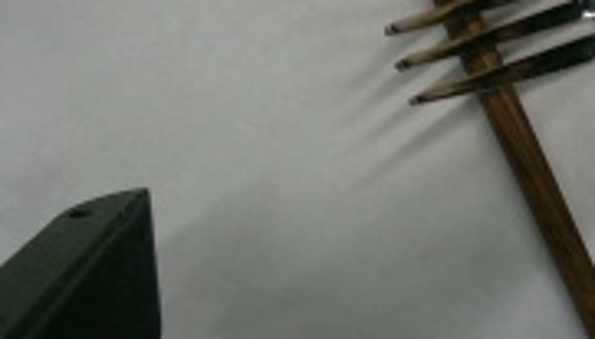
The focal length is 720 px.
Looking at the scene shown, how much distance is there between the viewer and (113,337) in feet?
0.274

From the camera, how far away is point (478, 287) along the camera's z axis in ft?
0.406

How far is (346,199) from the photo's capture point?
12.4 centimetres

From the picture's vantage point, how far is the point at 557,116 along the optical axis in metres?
0.122

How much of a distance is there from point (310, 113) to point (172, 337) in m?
0.045

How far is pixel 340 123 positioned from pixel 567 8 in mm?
44

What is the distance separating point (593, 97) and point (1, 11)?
10.3 cm

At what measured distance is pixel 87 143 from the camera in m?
0.125

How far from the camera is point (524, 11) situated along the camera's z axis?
12.1 centimetres

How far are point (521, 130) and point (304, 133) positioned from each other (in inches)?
1.49

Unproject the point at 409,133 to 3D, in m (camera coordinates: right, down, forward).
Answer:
(0.020, -0.006, 0.123)

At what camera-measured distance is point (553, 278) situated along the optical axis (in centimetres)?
12.3

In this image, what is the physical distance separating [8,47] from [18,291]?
0.066m

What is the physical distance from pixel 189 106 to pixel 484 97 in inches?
2.01

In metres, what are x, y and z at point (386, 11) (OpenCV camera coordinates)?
(0.016, -0.027, 0.123)

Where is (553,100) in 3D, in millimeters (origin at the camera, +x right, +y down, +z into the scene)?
(45, -12, 122)

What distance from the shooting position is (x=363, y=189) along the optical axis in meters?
0.124

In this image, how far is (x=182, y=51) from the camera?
124 mm
